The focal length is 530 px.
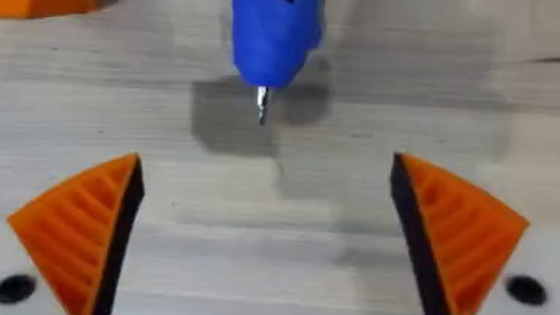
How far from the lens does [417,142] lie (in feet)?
1.09

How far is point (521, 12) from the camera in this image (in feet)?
1.00

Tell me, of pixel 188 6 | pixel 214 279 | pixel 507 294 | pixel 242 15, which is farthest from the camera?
pixel 214 279

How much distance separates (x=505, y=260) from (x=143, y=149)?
0.830ft

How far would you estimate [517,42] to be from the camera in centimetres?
31.2

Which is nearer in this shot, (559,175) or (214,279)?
(559,175)

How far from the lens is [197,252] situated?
1.185 feet

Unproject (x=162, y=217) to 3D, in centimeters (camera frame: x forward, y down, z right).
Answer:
(35.4, 4.0, -7.9)

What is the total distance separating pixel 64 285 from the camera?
124 mm

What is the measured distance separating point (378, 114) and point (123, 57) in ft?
0.53

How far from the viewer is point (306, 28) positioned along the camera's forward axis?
0.904 ft

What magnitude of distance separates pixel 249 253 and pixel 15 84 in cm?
18.7

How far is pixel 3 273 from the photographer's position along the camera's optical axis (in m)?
0.12

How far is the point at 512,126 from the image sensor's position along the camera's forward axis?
0.33 meters

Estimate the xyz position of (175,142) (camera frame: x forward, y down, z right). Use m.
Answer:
(0.337, -0.010, -0.067)

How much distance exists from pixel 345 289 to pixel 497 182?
0.12 metres

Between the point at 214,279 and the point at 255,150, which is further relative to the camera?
the point at 214,279

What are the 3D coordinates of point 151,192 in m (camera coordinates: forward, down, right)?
(0.348, 0.023, -0.085)

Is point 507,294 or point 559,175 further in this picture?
point 559,175

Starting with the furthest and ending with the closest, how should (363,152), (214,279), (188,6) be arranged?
(214,279) > (363,152) > (188,6)

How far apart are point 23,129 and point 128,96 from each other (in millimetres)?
74

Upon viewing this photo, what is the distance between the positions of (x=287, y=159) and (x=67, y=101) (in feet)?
0.47

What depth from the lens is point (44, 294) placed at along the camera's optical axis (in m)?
0.12
